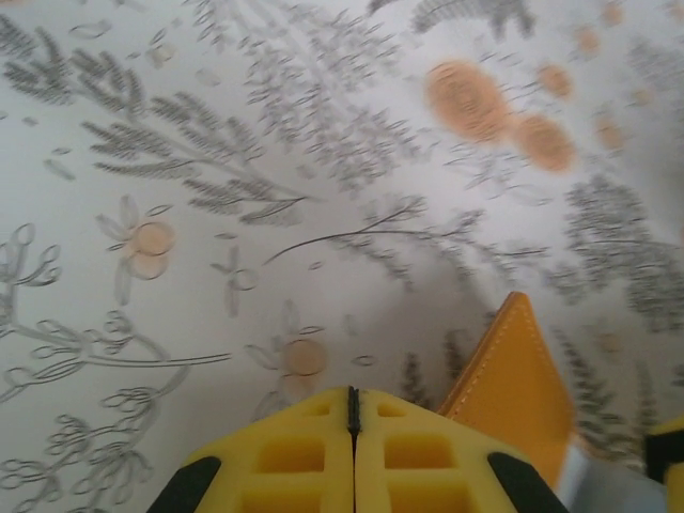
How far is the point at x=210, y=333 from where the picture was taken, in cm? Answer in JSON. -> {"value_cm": 12.2}
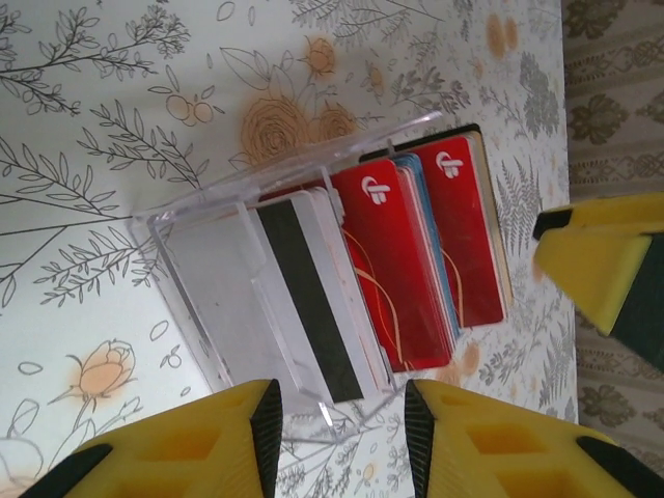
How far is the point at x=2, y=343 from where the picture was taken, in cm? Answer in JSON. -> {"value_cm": 11.8}
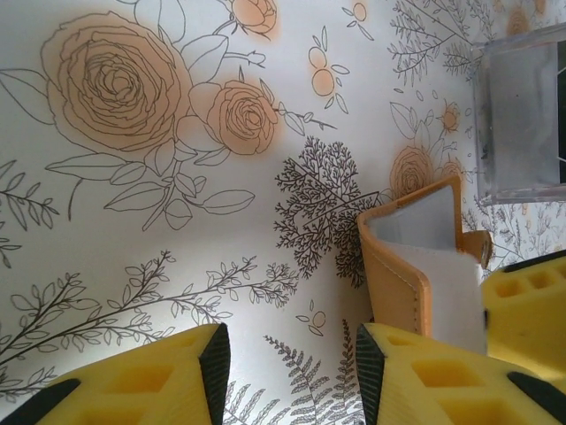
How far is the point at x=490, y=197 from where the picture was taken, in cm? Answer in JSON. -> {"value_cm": 23.8}
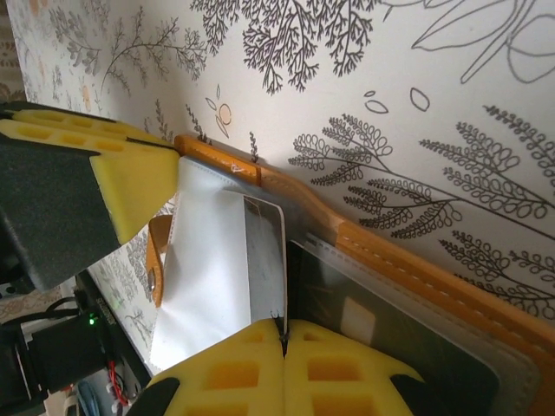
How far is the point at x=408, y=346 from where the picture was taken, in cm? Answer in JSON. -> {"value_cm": 7.2}
